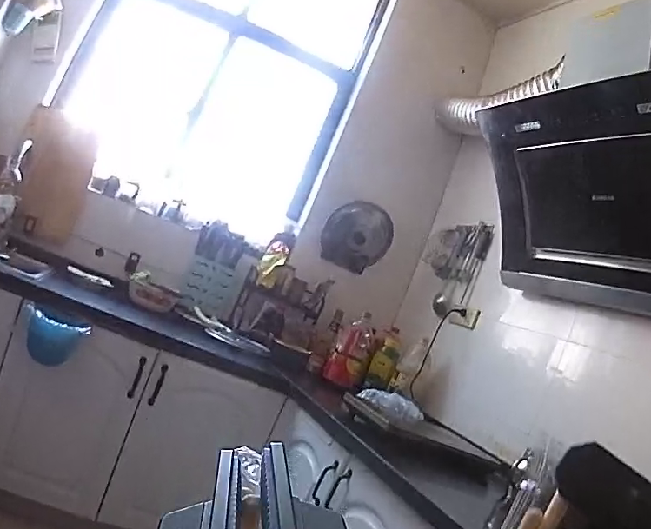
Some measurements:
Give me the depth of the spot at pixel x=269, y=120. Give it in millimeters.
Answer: Depth: 2225 millimeters.
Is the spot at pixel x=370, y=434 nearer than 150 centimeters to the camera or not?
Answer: yes
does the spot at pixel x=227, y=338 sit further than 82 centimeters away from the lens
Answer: yes
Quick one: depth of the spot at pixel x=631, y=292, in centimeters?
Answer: 121.4 centimeters from the camera.
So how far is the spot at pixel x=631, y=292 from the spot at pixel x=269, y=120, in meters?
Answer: Roughly 1.573 meters in a straight line.
